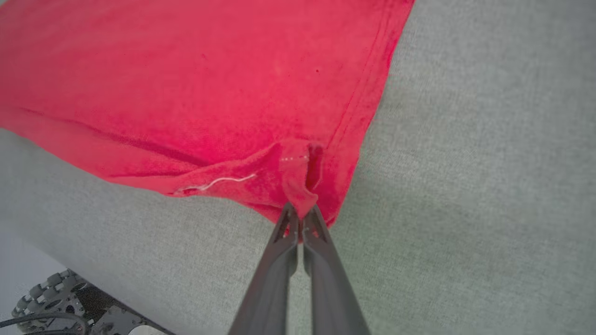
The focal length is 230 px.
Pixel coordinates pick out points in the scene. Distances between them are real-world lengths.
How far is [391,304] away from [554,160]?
137mm

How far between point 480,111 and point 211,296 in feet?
0.742

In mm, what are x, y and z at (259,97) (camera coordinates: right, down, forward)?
(-26, -48, 160)

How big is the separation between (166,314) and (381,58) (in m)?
0.251

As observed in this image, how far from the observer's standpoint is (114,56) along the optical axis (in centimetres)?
18.4

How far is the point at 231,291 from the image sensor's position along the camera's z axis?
0.165 metres

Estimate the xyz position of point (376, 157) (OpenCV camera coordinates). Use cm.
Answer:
(5.3, -0.6, 15.2)

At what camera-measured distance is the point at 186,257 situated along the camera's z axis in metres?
0.173

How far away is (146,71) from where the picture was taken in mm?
176

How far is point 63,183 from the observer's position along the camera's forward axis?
0.202 metres

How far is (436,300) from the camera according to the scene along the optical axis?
14.0 cm

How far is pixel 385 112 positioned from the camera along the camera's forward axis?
154 mm

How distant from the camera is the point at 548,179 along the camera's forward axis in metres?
0.134

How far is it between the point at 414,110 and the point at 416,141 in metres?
0.021

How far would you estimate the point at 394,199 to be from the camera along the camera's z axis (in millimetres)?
148

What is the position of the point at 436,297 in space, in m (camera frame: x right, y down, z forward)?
(0.087, 0.082, 0.140)

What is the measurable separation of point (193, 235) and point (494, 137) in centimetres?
21.7

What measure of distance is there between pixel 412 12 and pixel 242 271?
0.222 m
